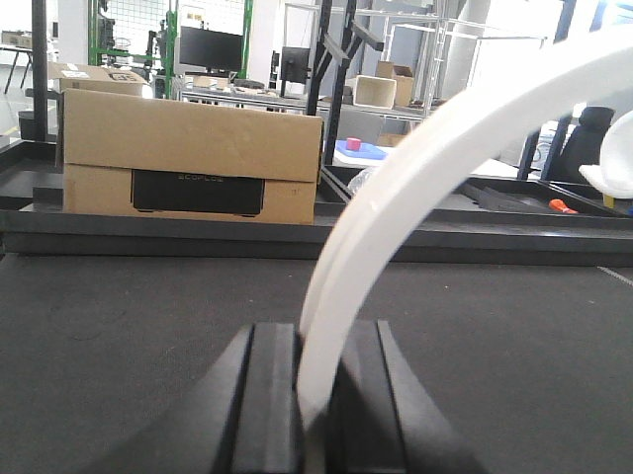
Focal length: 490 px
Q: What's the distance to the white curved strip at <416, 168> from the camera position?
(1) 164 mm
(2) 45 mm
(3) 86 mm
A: 3
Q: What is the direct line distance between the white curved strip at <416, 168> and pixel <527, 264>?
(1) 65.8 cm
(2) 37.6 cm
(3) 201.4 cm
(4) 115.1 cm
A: 4
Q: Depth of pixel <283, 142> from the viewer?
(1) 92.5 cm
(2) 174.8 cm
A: 1
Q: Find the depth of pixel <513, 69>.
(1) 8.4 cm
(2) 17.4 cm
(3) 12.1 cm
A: 1
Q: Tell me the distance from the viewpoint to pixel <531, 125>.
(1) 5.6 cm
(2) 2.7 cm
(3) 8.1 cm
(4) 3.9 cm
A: 3
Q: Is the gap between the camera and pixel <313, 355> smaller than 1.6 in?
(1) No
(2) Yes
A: 1
